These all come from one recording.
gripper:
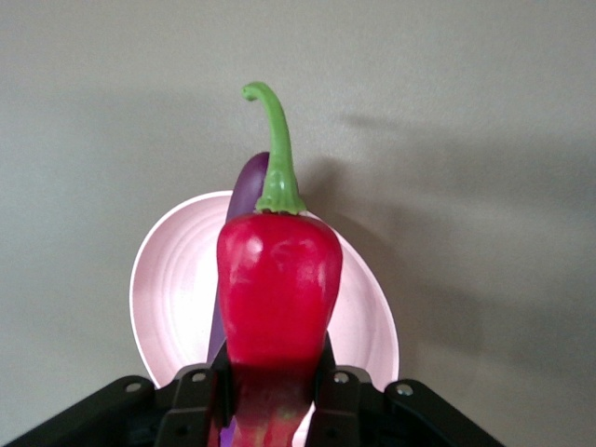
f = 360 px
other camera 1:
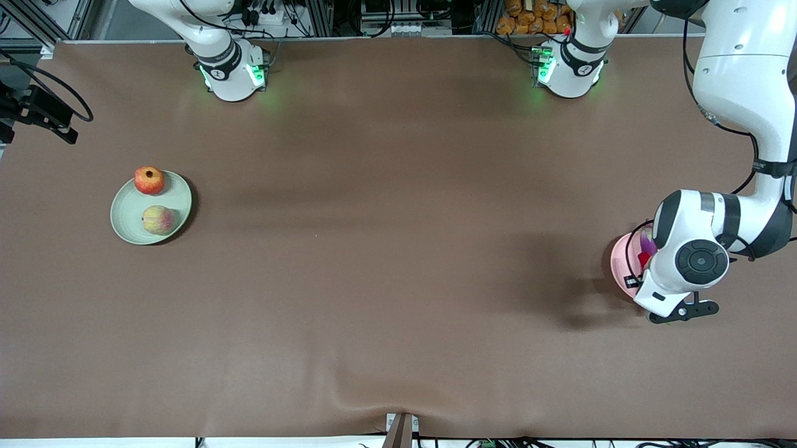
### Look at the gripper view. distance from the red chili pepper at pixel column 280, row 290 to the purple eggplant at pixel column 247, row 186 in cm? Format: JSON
{"estimate_cm": 7.4}

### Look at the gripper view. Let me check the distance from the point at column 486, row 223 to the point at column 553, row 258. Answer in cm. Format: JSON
{"estimate_cm": 3.8}

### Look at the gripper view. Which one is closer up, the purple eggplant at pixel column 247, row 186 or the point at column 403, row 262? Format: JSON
{"estimate": "purple eggplant at pixel column 247, row 186"}

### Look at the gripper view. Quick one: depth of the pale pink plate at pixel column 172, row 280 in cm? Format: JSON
{"estimate_cm": 27.2}

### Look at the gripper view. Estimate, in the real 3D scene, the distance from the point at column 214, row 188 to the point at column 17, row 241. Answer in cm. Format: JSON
{"estimate_cm": 23.5}

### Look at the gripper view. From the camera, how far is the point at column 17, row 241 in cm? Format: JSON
{"estimate_cm": 34.6}

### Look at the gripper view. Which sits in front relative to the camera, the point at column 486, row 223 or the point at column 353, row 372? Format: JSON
{"estimate": "point at column 353, row 372"}

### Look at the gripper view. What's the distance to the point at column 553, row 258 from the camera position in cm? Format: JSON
{"estimate_cm": 19.1}

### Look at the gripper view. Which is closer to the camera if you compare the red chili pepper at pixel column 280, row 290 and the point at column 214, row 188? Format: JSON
{"estimate": "red chili pepper at pixel column 280, row 290"}

